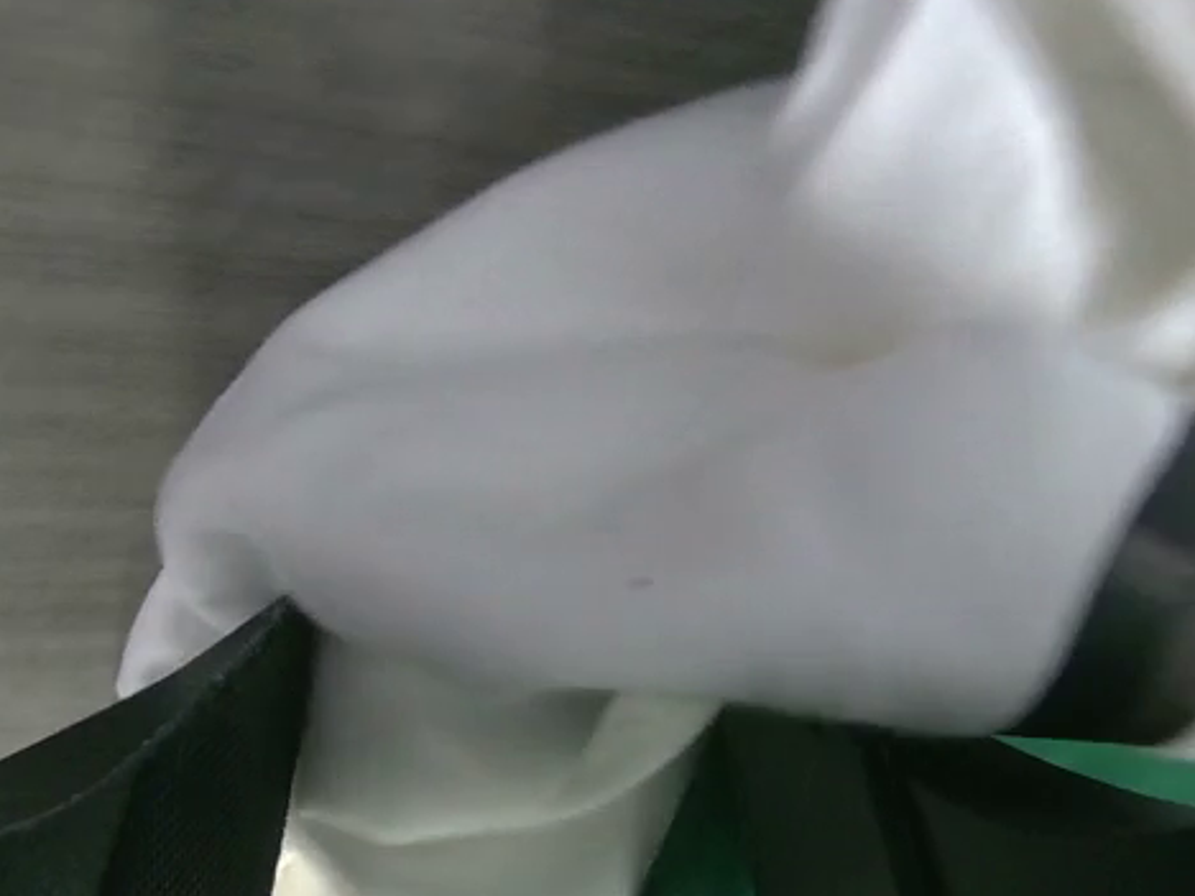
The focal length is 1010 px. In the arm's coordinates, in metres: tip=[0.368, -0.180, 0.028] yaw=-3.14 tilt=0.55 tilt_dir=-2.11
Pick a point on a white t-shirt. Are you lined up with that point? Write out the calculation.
White t-shirt: at (695, 496)
Going straight down, the gripper lands at: (521, 621)
Error right in the picture ≈ 0.015 m
Error up in the picture ≈ 0.029 m
Picture right, in the arm's axes = (cos(yaw), sin(yaw)) = (cos(-3.14), sin(-3.14)) = (-1.000, -0.002)
Picture up, in the arm's axes = (-sin(yaw), cos(yaw)) = (0.002, -1.000)
Move = error right × picture right + error up × picture up = 0.015 × (-1.000, -0.002) + 0.029 × (0.002, -1.000) = (-0.015, -0.029) m
Goal = tip + move = (0.368, -0.180) + (-0.015, -0.029) = (0.353, -0.209) m
Distance to move = √((-0.015)² + (-0.029)²) = 0.033 m
Lined up (within 0.02 m)? 0.033 ≥ 0.02, so no
